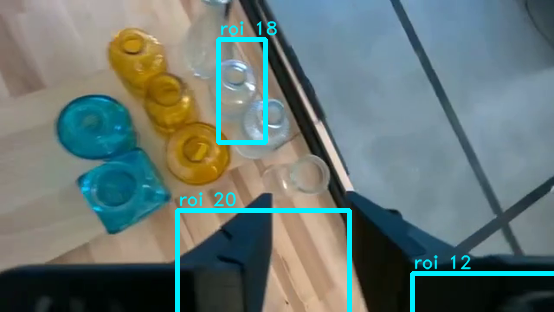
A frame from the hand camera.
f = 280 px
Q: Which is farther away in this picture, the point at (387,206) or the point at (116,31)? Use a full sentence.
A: Seen from the camera, of the point at (387,206) and the point at (116,31) the further one is the point at (387,206).
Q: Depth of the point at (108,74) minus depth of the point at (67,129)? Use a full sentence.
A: Behind the point at (67,129), at a greater camera distance, sits the point at (108,74), by 99mm.
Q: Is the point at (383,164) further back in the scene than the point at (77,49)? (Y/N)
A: Y
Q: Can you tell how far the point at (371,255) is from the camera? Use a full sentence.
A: The distance between the lens and the point at (371,255) is 79mm.
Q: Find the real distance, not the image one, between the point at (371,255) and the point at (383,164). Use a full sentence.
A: Measured point to point, the point at (371,255) and the point at (383,164) are 1520mm apart.
